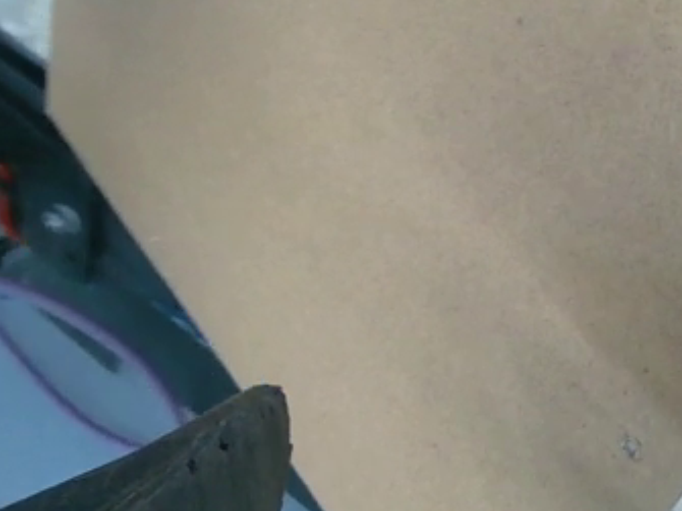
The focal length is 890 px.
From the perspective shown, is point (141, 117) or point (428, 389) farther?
point (141, 117)

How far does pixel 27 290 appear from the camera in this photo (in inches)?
18.01

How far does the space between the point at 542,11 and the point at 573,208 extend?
0.04m

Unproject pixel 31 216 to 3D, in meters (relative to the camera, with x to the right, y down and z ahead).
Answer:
(-0.139, -0.018, 0.445)

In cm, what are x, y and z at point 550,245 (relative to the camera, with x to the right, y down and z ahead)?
(4.7, -0.2, 19.3)

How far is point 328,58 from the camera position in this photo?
9.58 inches

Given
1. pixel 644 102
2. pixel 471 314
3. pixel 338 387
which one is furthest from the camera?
pixel 338 387

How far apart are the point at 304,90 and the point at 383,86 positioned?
3.5 centimetres

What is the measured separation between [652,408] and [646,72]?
70mm

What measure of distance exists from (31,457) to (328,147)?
0.40 metres

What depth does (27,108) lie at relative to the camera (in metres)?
0.42

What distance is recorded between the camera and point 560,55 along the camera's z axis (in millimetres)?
180

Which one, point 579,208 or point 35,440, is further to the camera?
point 35,440

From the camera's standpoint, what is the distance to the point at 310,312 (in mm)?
280

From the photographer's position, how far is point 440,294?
0.749ft

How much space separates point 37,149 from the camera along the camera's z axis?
41.9 centimetres

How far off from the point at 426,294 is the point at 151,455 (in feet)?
0.41

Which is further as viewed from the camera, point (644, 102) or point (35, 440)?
point (35, 440)

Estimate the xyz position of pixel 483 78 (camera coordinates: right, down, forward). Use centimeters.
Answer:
(3.3, -4.0, 19.9)

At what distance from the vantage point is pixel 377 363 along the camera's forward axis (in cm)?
25.8

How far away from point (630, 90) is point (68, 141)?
0.29 metres

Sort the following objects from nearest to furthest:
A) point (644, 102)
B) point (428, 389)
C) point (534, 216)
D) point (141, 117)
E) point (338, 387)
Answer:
1. point (644, 102)
2. point (534, 216)
3. point (428, 389)
4. point (338, 387)
5. point (141, 117)

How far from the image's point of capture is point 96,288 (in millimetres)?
445
